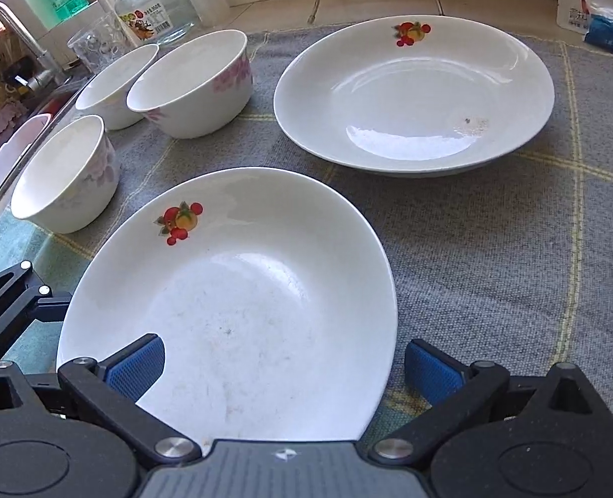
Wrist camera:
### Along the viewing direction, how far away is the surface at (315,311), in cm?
16.8

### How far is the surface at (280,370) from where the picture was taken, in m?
0.158

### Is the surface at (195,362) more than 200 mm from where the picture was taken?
No.

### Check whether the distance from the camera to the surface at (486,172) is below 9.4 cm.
No.

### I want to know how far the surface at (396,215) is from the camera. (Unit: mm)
190

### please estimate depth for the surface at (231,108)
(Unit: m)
0.262

